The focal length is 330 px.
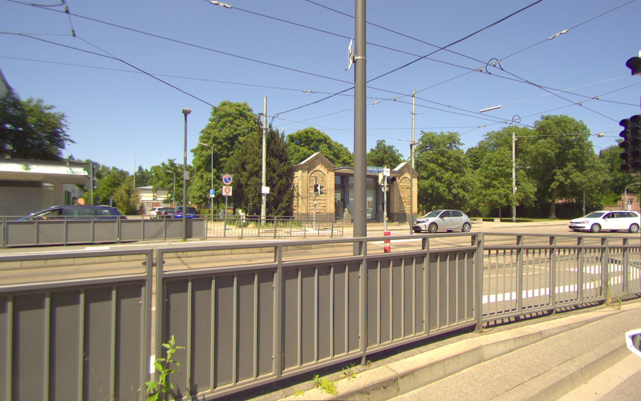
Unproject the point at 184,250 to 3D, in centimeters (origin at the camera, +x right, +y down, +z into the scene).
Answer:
(-411, 134, 973)

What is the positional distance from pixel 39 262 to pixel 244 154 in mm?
16757

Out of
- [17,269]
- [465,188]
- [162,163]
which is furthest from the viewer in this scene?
[162,163]

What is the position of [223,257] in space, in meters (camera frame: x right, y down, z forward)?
(-2.86, 1.50, 9.48)

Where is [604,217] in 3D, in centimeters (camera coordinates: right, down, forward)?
(1909, 97, 2231)

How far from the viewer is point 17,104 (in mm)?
23941

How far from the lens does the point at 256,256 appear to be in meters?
9.68

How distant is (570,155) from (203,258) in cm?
5373

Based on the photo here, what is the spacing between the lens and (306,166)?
24.3 metres

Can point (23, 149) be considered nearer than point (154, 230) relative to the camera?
No

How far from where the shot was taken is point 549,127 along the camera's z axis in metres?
43.7

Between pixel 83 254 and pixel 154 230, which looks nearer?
pixel 83 254

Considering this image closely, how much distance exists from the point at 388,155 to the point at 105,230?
33720 mm

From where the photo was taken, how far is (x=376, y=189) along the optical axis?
1115 inches

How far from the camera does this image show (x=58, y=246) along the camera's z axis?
9590 millimetres

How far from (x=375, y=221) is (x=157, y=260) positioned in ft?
66.5

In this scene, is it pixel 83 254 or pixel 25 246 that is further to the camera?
pixel 25 246

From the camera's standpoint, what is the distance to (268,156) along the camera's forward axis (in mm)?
23374

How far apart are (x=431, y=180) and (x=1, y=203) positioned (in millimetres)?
31288

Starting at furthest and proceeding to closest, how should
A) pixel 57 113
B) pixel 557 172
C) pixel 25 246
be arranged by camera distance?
pixel 557 172, pixel 57 113, pixel 25 246

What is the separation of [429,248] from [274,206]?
50.6ft

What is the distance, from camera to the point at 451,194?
32.6 meters

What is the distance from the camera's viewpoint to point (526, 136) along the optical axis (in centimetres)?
5298
